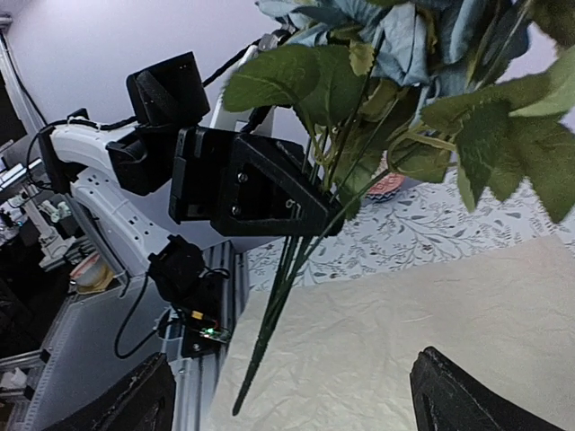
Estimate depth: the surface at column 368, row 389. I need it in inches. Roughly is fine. 12
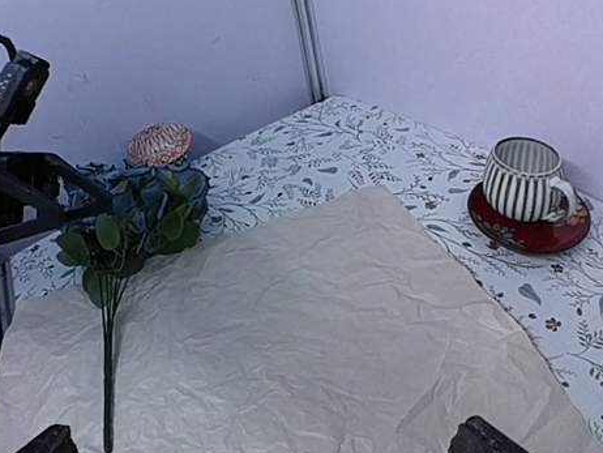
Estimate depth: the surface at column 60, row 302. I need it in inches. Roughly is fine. 20
